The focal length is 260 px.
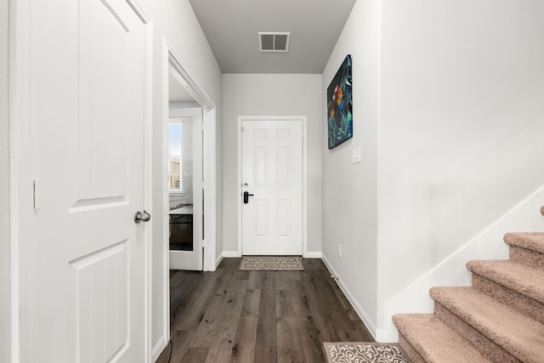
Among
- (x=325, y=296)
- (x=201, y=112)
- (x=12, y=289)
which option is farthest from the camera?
(x=201, y=112)

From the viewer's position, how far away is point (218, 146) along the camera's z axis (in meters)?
3.48

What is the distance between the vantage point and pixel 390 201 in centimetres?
178

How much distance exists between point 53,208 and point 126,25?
0.96 m

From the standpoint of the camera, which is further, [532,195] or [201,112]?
[201,112]

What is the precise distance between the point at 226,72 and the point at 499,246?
3527mm

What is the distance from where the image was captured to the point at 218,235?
3441 millimetres

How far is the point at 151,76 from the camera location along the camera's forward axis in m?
1.53

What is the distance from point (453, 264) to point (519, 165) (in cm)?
86

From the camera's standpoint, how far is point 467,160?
1.83 meters

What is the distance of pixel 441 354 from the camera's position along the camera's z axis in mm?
1357

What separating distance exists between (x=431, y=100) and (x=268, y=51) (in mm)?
1993

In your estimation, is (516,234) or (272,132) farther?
(272,132)

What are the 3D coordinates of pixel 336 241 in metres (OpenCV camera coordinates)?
(0.70, 0.66, 2.90)

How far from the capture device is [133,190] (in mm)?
1382

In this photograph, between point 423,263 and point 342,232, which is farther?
point 342,232

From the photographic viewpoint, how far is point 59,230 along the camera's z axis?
91cm

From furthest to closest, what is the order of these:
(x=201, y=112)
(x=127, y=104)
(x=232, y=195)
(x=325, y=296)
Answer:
1. (x=232, y=195)
2. (x=201, y=112)
3. (x=325, y=296)
4. (x=127, y=104)

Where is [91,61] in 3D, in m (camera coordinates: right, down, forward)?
(-0.72, -0.48, 1.06)

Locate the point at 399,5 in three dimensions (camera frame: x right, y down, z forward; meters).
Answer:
(0.85, -1.17, 1.76)

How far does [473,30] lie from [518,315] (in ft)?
5.90

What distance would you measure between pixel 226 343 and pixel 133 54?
1.83 meters

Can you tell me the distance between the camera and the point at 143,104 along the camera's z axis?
4.84 ft
